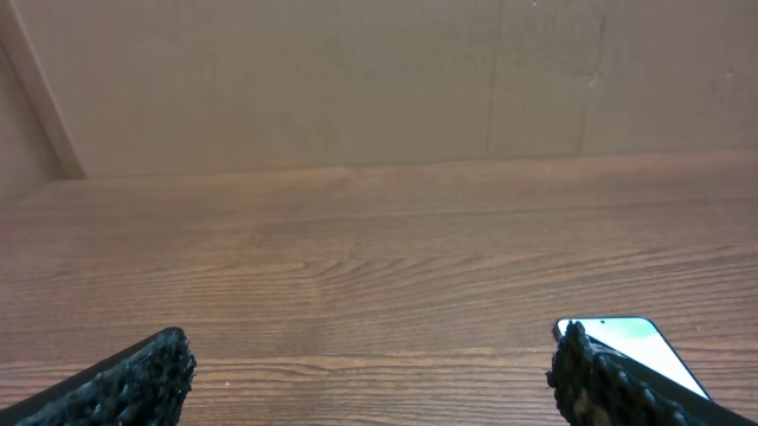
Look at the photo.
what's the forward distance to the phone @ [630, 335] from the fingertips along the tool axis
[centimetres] About 14.9 centimetres.
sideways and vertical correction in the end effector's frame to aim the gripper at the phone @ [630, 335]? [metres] You'd move 0.191 metres to the right and 0.137 metres down.
